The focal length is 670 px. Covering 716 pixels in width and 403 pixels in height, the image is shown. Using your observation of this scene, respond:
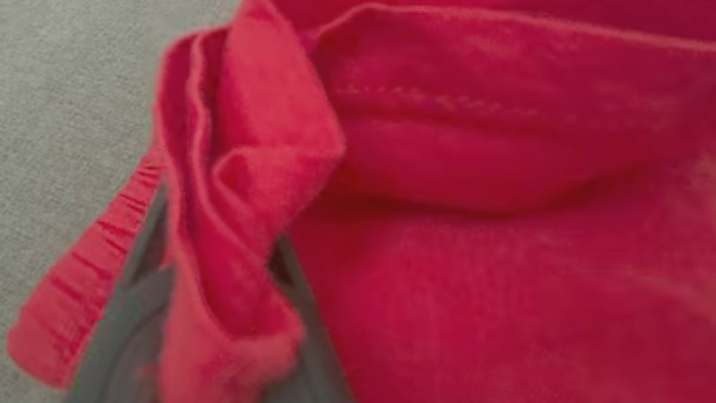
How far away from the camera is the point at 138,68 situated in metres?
0.248

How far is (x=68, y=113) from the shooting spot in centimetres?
23.9

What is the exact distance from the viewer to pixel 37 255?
202mm

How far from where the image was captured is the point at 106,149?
22.4 cm

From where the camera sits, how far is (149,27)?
0.872 feet
